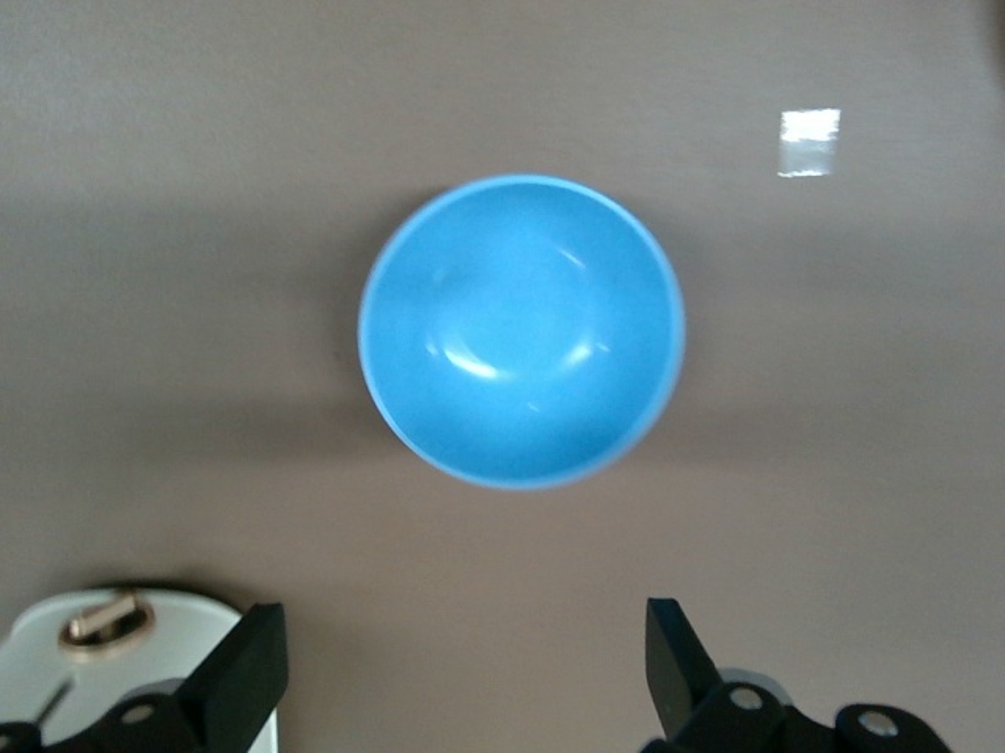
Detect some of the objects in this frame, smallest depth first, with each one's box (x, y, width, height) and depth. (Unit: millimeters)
- clear tape piece: [777, 108, 63, 69]; 290 mm
- blue bowl: [358, 176, 327, 313]; 298 mm

